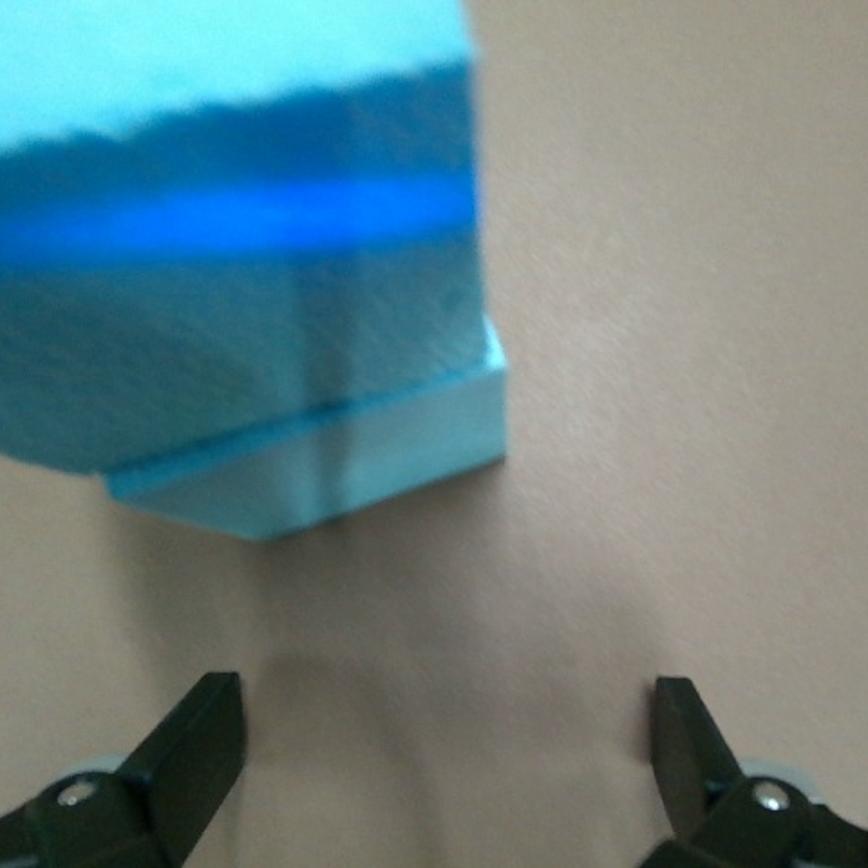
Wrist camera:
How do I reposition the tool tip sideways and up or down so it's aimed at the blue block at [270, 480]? left by 0.028 meters and up by 0.058 meters
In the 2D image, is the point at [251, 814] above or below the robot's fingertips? below
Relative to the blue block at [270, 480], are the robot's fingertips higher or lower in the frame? lower
